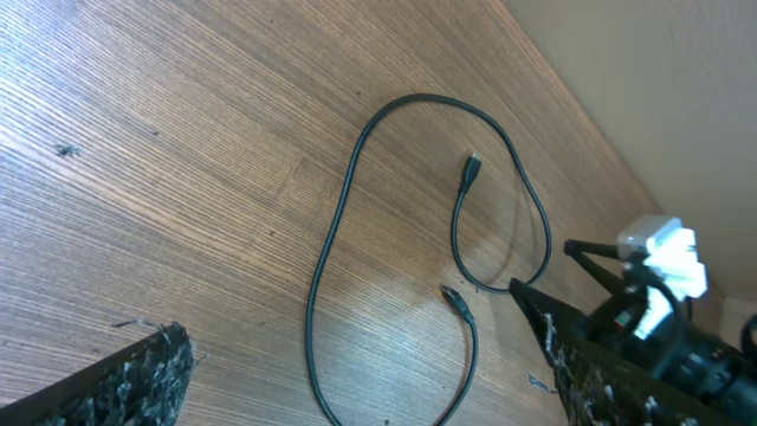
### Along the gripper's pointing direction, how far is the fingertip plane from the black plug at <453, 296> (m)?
The black plug at <453, 296>: 0.25 m.

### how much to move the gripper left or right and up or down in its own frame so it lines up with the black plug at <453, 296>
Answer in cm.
It's 8 cm to the right and 18 cm down in the gripper's frame.

